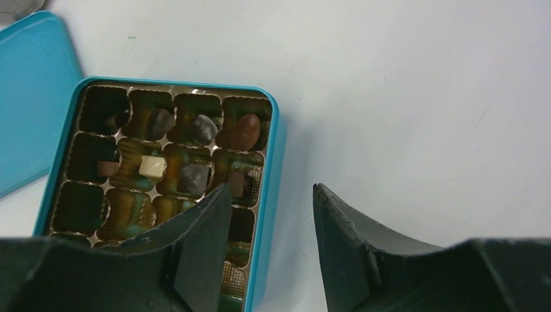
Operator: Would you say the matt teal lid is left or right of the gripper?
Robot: Left
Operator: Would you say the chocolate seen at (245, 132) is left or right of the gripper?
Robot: Left
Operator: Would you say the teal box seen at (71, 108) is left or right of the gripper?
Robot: Left
